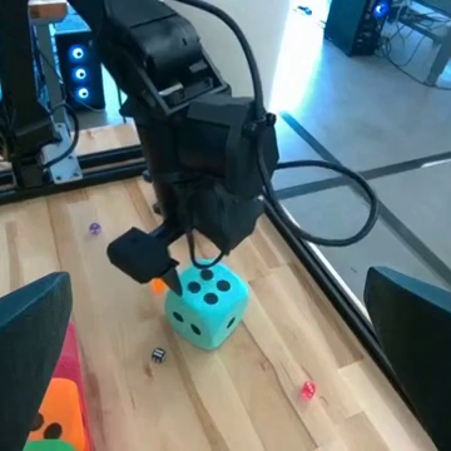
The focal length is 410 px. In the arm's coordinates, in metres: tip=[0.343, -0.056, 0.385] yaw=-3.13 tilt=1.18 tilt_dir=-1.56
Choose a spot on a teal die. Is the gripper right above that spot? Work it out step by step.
Teal die: pixel (204, 312)
Spot straight below the gripper: below the picture
Gap right in the picture ≈ 0.006 m
Gap up in the picture ≈ 0.209 m
Picture right, in the arm's axes = (cos(yaw), sin(yaw)) = (cos(-3.13), sin(-3.13)) = (-1.000, -0.012)
Picture up, in the arm's axes = (-sin(yaw), cos(yaw)) = (0.012, -1.000)
Move = gap right × picture right + gap up × picture up = 0.006 × (-1.000, -0.012) + 0.209 × (0.012, -1.000) = (-0.003, -0.209) m
New position = tip + move = (0.343, -0.056) + (-0.003, -0.209) = (0.340, -0.265) m
Length of the move = √((-0.003)² + (-0.209)²) = 0.209 m
Lined up (within 0.02 m)? 0.209 ≥ 0.02, so no
